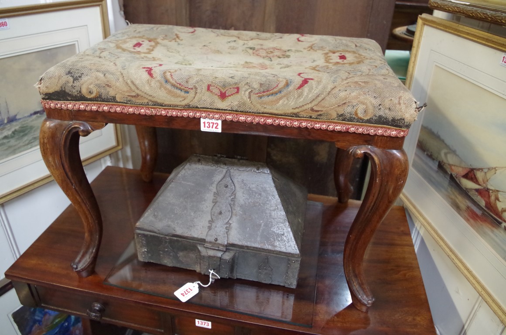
Prompt: How far back from the lens is the surface at (398, 120) in cm?
Response: The depth is 69.9 centimeters.

Prompt: Range to the carved wooden stool frame at (348, 142) in cm?
Response: Looks like 73.3 centimeters.

Prompt: Tell me the distance from the viewpoint to the stool. Measure in cm.
Response: 72.0 centimeters or so.

Prompt: Camera distance of the metal box in cm?
Response: Roughly 83.6 centimeters.

Prompt: Are the camera and the surface at (196, 209) separated by more than 51 centimeters?
Response: Yes.

